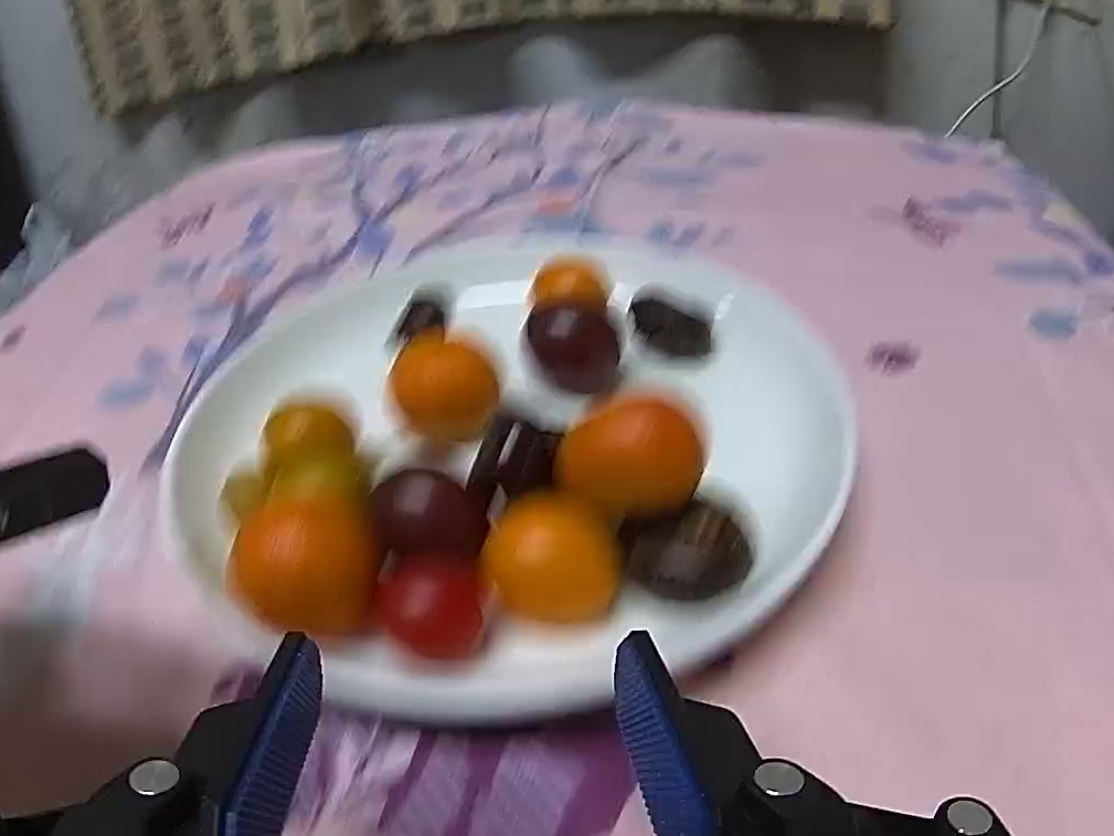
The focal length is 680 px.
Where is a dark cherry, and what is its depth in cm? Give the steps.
Position in the image: (573, 342)
Edge pixels: (528, 348), (619, 348)
Size in the image = 619 - 528 = 91 px
Physical size ≈ 3.7 cm
Distance from the camera = focal length * physical size / size in the image = 680 * 3.7 / 91 = 27.6 cm
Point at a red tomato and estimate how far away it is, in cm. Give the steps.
Position in the image: (432, 607)
Edge pixels: (375, 607), (483, 607)
Size in the image = 483 - 375 = 108 px
Physical size ≈ 2.9 cm
Distance from the camera = focal length * physical size / size in the image = 680 * 2.9 / 108 = 18.3 cm
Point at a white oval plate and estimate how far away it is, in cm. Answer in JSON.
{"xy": [770, 398], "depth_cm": 24.8}
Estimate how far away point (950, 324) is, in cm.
27.9
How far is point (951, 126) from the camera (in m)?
0.78
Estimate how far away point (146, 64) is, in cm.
96.4
